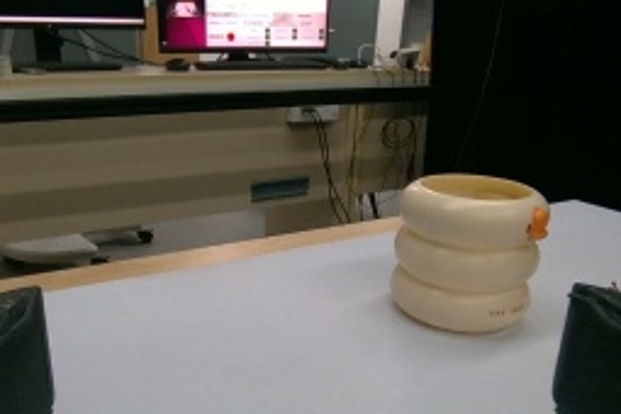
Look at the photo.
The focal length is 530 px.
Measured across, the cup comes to 9.8 centimeters.
